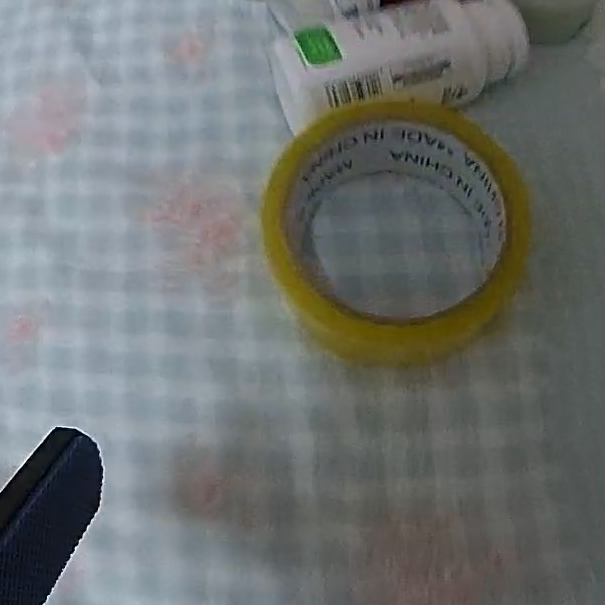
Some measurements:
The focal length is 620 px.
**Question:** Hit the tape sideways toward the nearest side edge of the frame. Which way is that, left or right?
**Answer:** Right

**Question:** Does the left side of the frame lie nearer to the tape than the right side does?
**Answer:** No

